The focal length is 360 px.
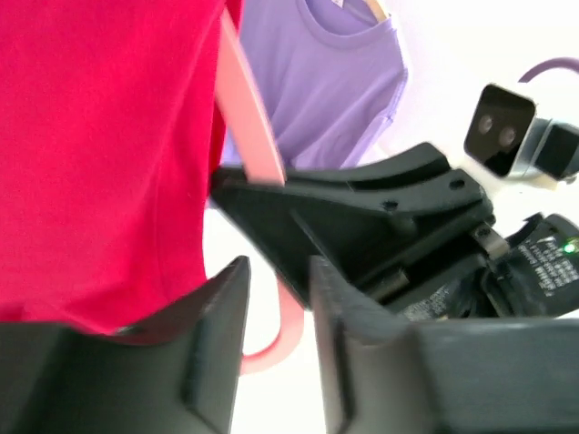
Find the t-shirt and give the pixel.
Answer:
(98,136)

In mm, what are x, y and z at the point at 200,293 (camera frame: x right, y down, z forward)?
(-25, 22, 100)

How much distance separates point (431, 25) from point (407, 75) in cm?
25.3

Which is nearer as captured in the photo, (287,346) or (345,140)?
(287,346)

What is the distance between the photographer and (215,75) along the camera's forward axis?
137 millimetres

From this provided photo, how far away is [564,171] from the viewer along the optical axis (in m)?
0.175

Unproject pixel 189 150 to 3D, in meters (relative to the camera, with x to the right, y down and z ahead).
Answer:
(-0.041, -0.027, 0.148)

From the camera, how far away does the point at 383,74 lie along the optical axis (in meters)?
0.521

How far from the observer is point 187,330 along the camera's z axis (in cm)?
7.2

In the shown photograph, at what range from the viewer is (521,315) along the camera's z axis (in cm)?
20.4

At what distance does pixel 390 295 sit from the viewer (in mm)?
177

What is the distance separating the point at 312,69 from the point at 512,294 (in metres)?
0.518

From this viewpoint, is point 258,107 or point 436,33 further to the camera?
point 436,33

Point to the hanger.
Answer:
(248, 136)

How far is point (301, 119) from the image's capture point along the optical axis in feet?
2.180

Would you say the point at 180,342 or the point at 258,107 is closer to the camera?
the point at 180,342

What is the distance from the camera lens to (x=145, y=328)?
74 mm

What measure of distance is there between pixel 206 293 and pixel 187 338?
0.031 metres

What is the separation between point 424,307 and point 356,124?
0.427 metres
